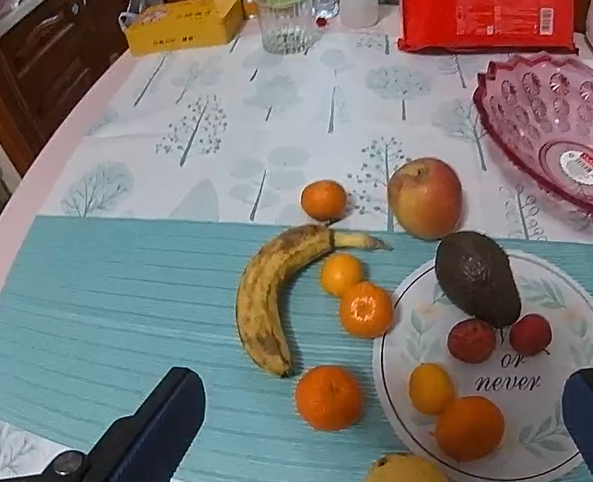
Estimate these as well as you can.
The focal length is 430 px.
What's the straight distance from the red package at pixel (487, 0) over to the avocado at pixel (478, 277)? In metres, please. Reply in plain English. The actual distance between the red package at pixel (487, 0) and the avocado at pixel (478, 277) is close to 0.431 m.
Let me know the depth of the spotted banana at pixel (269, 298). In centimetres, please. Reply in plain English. Relative to the camera, the spotted banana at pixel (269, 298) sits at a depth of 32.1 cm.
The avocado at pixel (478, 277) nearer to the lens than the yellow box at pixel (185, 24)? yes
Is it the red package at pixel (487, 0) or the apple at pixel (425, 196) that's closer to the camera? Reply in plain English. Between the red package at pixel (487, 0) and the apple at pixel (425, 196), the one that comes first in depth is the apple.
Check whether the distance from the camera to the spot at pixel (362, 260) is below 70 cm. yes
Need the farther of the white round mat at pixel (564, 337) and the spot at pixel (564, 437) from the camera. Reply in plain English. From the camera's viewpoint, the farther of the white round mat at pixel (564, 337) and the spot at pixel (564, 437) is the white round mat at pixel (564, 337).
